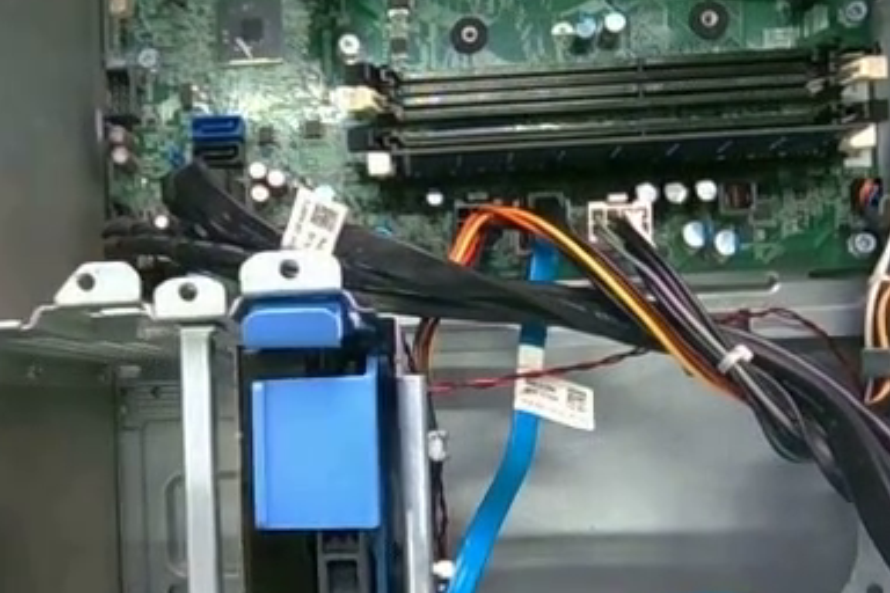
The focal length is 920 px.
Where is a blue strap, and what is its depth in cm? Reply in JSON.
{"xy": [494, 508], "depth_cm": 24.7}
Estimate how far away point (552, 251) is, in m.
0.259
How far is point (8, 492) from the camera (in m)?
0.224
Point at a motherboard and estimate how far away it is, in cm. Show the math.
Pixel: (411, 26)
Edges: (110, 55), (872, 55)
Apparent span = 872 - 110 = 762 px
Real span ≈ 23.9 cm
Distance = focal length * real span / apparent span = 920 * 23.9 / 762 = 28.9 cm
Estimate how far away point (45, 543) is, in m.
0.246
